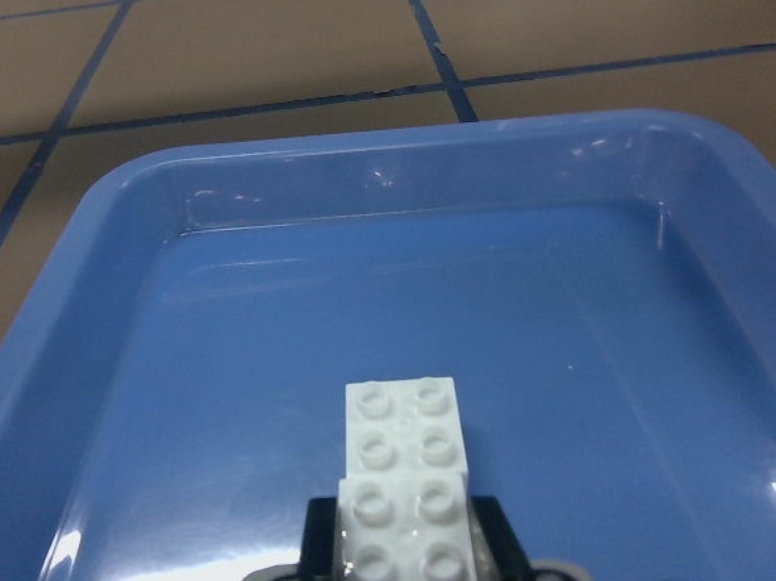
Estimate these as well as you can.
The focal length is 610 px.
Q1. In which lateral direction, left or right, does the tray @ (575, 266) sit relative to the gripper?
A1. Right.

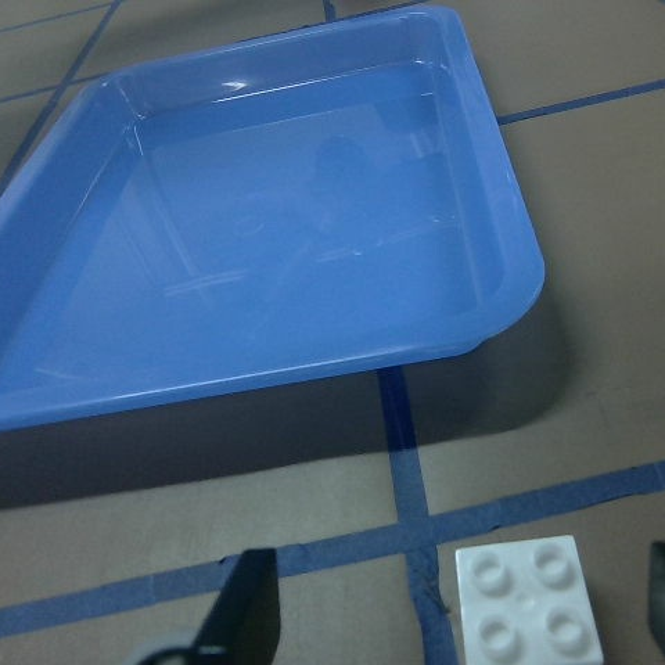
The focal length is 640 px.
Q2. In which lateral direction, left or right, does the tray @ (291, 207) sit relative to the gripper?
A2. Left.

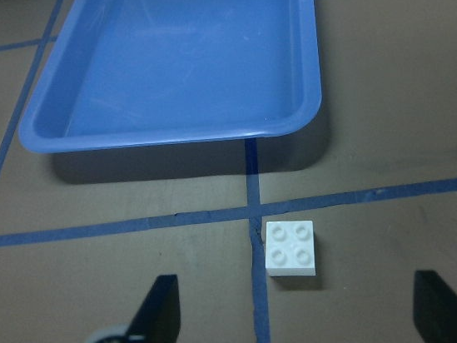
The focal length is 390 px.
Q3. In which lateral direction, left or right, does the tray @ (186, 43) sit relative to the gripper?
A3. Left.

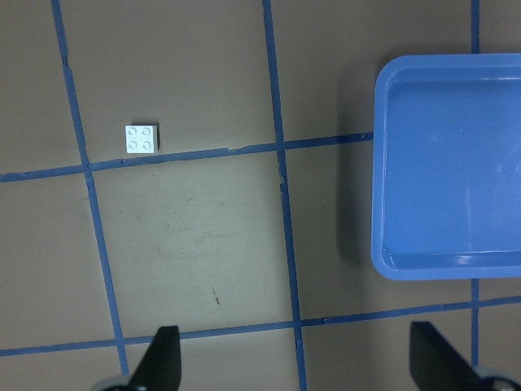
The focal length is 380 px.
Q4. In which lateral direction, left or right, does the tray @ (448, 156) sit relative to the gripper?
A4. Right.

